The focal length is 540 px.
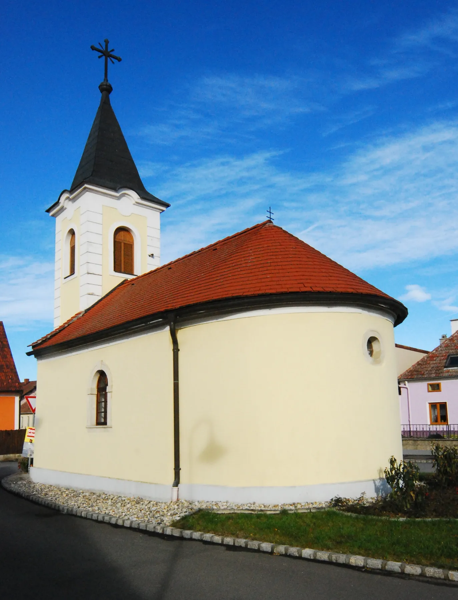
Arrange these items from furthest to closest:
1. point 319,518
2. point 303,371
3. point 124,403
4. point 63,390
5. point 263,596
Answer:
point 63,390
point 124,403
point 303,371
point 319,518
point 263,596

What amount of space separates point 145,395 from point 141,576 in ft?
21.0

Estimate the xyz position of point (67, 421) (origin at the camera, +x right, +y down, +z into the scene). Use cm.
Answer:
(-497, 373, 1644)

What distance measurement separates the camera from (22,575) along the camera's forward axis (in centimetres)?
699

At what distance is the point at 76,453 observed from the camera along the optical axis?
15.6 m

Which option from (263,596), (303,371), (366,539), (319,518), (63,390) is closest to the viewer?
(263,596)

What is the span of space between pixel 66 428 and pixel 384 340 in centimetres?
988

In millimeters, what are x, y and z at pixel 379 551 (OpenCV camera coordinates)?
(2030, 3407, 7238)

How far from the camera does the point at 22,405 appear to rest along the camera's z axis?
6156cm

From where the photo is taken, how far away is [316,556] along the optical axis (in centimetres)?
732

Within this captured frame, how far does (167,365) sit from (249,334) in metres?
2.24

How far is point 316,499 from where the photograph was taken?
10688 millimetres

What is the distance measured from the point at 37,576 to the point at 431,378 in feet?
91.1

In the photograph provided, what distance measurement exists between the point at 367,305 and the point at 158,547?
687 cm

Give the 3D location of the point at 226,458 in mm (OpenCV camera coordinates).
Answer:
(-42, 3328, 11258)

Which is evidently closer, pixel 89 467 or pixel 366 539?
pixel 366 539

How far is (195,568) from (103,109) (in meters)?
20.4

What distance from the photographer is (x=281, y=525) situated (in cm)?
873

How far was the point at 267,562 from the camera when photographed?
24.0 ft

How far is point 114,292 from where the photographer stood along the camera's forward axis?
1945 centimetres

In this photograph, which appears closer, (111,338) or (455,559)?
(455,559)

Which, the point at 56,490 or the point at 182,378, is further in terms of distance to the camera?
the point at 56,490

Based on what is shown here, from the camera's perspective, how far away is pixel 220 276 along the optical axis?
12906 mm
